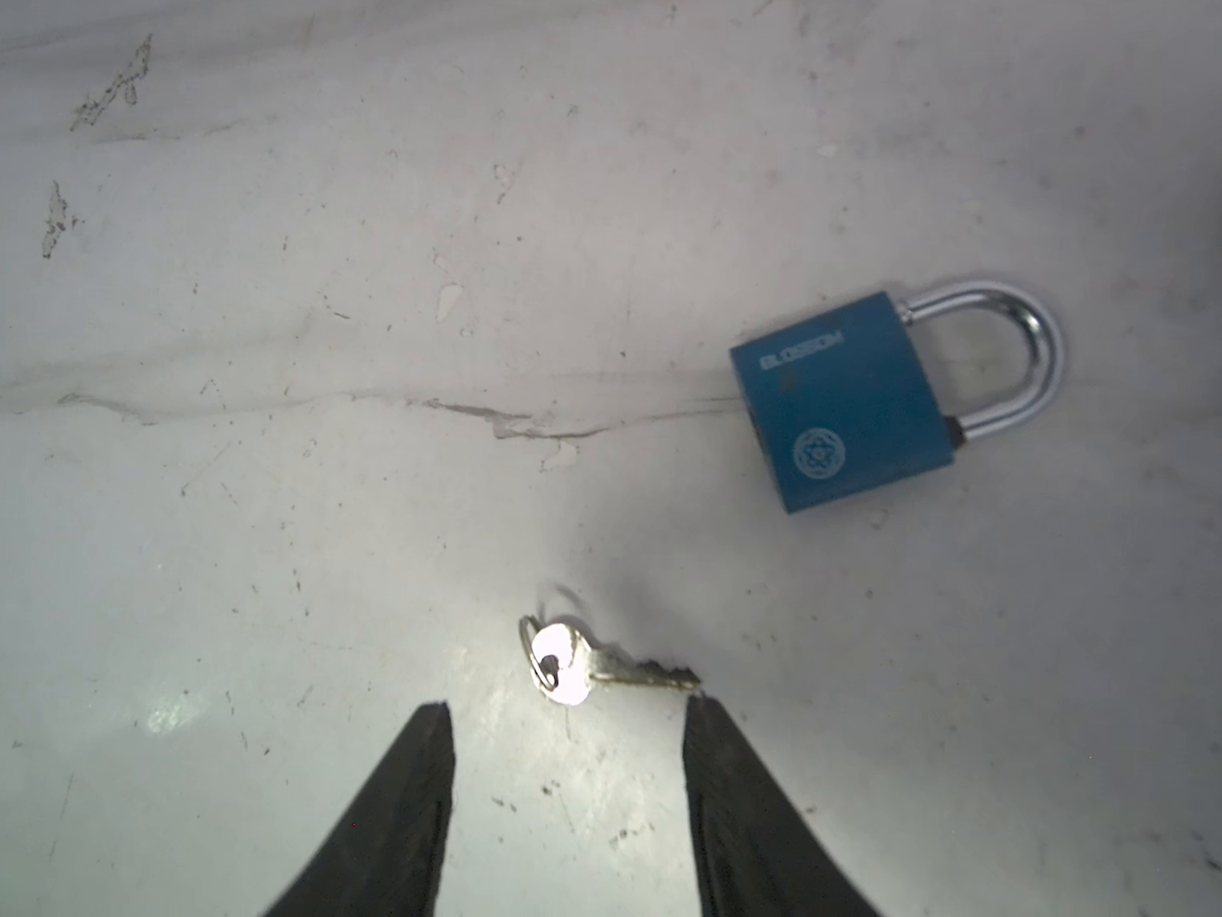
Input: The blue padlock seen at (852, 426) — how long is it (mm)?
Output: 68 mm.
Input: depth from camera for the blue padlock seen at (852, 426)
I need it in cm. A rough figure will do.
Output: It's 11 cm away.
